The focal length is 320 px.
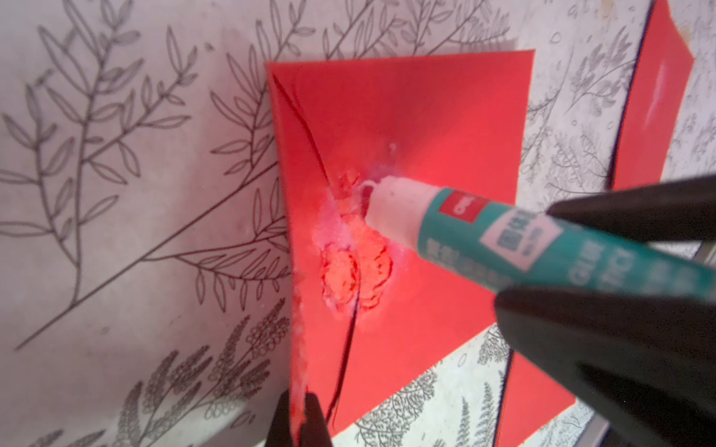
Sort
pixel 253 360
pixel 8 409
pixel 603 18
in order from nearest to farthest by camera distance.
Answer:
pixel 8 409, pixel 253 360, pixel 603 18

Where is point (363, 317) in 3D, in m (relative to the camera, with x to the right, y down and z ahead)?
(0.001, 0.028, 0.103)

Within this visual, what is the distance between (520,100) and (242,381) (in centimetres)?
13.8

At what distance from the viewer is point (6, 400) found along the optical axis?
50 millimetres

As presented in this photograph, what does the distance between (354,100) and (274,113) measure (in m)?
0.02

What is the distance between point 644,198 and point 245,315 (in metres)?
0.09

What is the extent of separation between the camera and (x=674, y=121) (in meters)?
0.27

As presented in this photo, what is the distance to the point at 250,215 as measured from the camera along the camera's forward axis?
7.5cm

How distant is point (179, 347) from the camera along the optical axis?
6.9 centimetres

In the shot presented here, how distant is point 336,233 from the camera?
3.55 inches

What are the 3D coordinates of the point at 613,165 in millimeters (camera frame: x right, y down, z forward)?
(147, -32, 216)

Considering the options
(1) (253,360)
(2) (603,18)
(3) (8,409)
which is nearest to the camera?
(3) (8,409)

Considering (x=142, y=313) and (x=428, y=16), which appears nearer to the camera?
(x=142, y=313)

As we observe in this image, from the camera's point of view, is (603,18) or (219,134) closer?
(219,134)

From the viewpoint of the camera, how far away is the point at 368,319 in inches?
4.14

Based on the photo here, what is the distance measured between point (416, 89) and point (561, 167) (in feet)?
0.36

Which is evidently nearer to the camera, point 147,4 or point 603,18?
point 147,4

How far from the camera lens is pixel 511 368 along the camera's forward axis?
0.18 m

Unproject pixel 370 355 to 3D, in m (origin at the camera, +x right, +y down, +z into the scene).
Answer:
(0.003, 0.041, 0.109)

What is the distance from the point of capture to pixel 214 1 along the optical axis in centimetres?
6.2

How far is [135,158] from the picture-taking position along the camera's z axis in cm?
5.7

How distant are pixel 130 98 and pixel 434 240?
0.07 m

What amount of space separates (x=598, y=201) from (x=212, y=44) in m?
0.09
